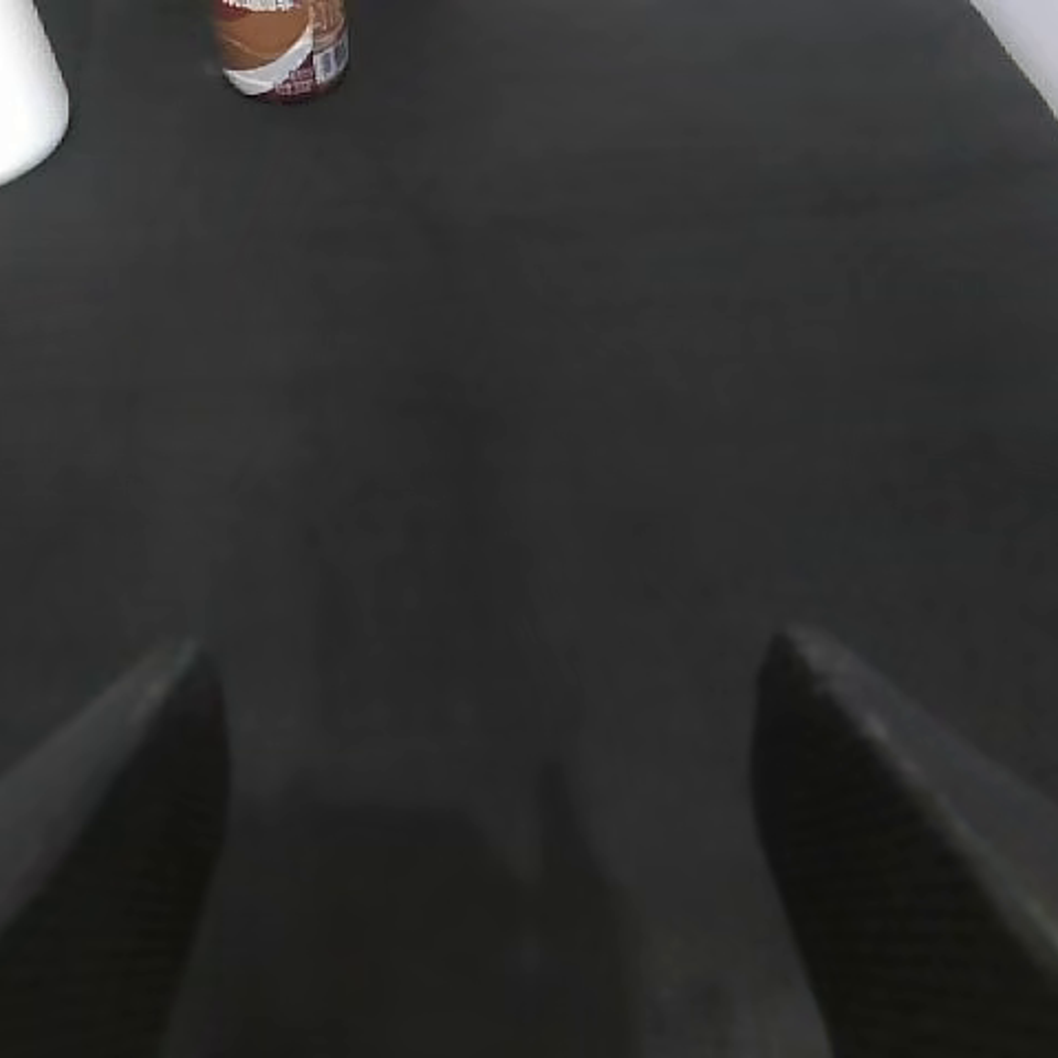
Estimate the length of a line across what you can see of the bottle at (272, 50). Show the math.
Actual span ≈ 3.5 cm
Edges: (221, 50), (347, 50)
Apparent span = 347 − 221 = 126 px
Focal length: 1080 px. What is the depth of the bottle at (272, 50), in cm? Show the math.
Depth = focal length × actual span / apparent span = 1080 × 3.5 / 126 = 30.0 cm
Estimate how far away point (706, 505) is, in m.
0.231
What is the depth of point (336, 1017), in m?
0.171
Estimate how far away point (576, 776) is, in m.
0.195
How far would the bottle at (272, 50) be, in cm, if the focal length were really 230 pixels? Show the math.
Depth = focal length × actual span / apparent span = 230 × 3.5 / 126 = 6.4 cm
